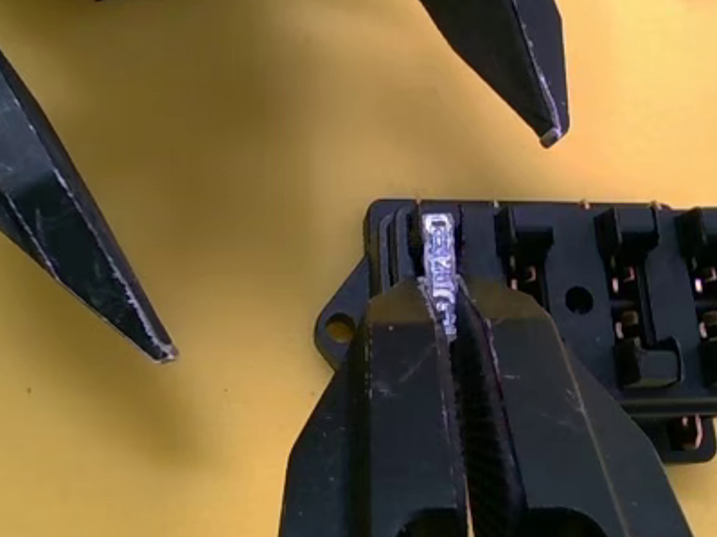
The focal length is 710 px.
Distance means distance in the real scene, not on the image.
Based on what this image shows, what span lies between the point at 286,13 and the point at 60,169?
0.219 feet

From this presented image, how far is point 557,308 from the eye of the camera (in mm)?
128

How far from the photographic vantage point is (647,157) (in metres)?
0.151

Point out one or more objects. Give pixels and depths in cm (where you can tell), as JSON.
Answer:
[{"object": "fuse box", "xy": [561, 309]}, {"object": "grey fuse", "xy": [435, 246], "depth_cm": 10.8}]

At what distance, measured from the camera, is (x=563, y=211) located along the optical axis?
0.132 meters

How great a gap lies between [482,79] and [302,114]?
40 mm

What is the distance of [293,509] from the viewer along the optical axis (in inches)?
2.45

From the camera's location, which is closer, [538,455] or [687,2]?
[538,455]

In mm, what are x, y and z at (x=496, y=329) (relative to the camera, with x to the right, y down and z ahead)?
(15, 7, 77)

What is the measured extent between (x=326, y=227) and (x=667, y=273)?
66 millimetres

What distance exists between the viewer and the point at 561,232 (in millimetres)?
131

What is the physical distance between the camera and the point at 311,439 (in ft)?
0.223

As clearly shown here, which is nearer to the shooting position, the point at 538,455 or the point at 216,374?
the point at 538,455

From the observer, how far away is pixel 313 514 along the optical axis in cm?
6.2

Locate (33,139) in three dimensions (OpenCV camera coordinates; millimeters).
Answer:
(-47, -19, 103)

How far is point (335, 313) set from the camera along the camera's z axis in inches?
5.24

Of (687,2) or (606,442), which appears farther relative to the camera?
(687,2)

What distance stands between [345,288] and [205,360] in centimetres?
2.9
